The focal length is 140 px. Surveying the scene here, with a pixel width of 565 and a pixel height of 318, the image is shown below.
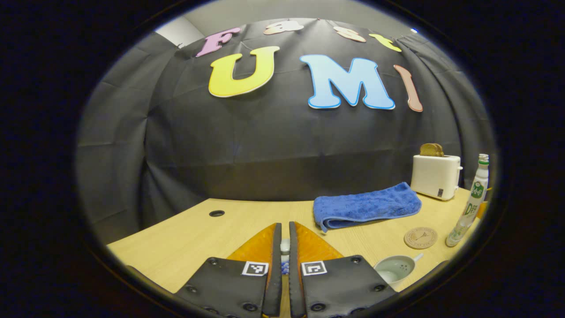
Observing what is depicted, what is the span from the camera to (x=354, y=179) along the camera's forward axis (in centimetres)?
51.3

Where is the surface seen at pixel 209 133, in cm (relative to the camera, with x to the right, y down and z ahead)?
(-33.0, -14.2, 53.6)

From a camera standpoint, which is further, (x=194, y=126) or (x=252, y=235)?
(x=194, y=126)

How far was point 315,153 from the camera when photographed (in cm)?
51.5

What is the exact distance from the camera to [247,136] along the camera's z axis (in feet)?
1.734

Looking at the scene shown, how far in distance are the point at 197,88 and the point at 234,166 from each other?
19.08 inches

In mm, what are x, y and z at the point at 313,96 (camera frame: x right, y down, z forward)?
(103, -285, 489)

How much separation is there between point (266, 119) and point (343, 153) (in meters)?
0.321

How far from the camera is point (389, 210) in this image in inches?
11.52

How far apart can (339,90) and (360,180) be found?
16.38 inches

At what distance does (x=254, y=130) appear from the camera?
524 mm

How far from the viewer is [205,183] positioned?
1.879ft

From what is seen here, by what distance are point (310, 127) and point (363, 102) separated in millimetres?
253

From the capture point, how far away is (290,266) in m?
0.064

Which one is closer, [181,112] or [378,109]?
[378,109]

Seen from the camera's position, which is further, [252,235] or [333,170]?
[333,170]

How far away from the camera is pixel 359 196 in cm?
44.1
